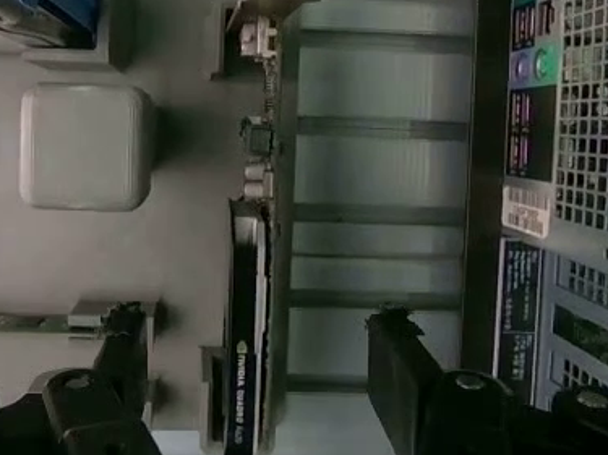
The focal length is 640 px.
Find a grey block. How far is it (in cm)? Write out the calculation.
Position in the image: (85, 148)
Edge pixels: (20, 147), (153, 147)
Size in pixels = 153 - 20 = 133 px
Real size ~ 3.0 cm
Depth = focal length * real size / size in pixels = 640 * 3.0 / 133 = 14.4 cm
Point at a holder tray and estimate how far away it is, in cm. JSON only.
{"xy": [175, 78], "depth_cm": 28.3}
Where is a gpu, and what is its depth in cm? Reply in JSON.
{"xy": [248, 293], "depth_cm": 21.1}
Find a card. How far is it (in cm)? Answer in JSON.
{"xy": [255, 394], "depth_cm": 21.2}
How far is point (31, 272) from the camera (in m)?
0.284
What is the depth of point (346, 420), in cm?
29.4
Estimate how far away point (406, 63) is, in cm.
28.9
